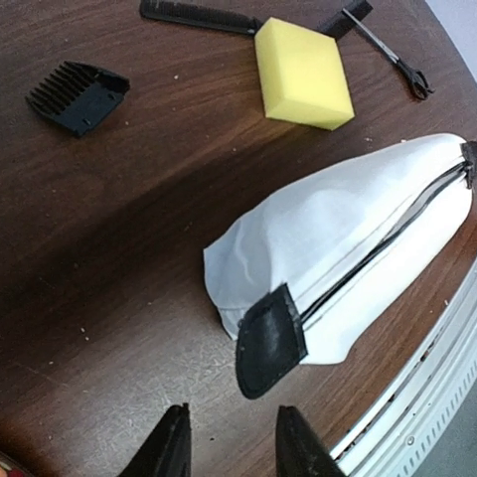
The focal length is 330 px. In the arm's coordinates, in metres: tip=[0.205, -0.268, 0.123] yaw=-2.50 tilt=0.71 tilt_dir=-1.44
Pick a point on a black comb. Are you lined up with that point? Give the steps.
Black comb: pixel (79, 94)
Spot straight below the gripper: (162, 363)
Gap right in the image: about -0.069 m
Gap up in the image: about 0.166 m
Image right, in the arm's axes = (cos(yaw), sin(yaw)) = (cos(-2.50), sin(-2.50)) = (-0.801, -0.598)
Image up, in the arm's axes = (-sin(yaw), cos(yaw)) = (0.598, -0.801)
Move = gap right * image right + gap up * image up = -0.069 * (-0.801, -0.598) + 0.166 * (0.598, -0.801) = (0.155, -0.092) m
Goal = tip + move = (0.205, -0.268) + (0.155, -0.092) = (0.360, -0.360) m
Distance to move = sqrt(0.155^2 + (-0.092)^2) = 0.180 m
Lined up (within 0.02 m)? 0.180 >= 0.02, so no
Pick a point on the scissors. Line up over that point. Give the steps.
Scissors: pixel (416, 81)
Spot straight below the gripper: (162, 363)
Gap right in the image: about 0.291 m
Gap up in the image: about 0.306 m
Image right, in the arm's axes = (cos(yaw), sin(yaw)) = (cos(-2.50), sin(-2.50)) = (-0.801, -0.598)
Image up, in the arm's axes = (-sin(yaw), cos(yaw)) = (0.598, -0.801)
Move = gap right * image right + gap up * image up = 0.291 * (-0.801, -0.598) + 0.306 * (0.598, -0.801) = (-0.050, -0.419) m
Goal = tip + move = (0.205, -0.268) + (-0.050, -0.419) = (0.155, -0.687) m
Distance to move = sqrt((-0.050)^2 + (-0.419)^2) = 0.422 m
Lined up to begin with (within 0.02 m)? 0.422 >= 0.02, so no
